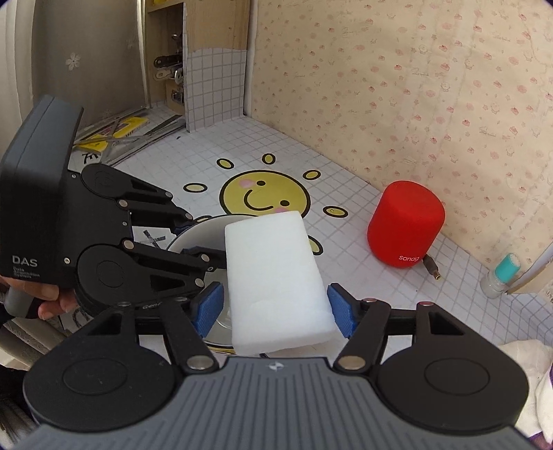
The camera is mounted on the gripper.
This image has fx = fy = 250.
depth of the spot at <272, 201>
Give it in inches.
13.4 inches
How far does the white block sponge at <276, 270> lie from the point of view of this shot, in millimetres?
142 millimetres
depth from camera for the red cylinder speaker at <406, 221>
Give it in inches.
9.2 inches
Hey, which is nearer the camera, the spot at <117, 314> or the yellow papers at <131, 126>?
the spot at <117, 314>
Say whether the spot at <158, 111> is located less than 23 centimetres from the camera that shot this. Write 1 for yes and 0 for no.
0
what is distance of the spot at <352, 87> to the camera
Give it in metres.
0.329 metres
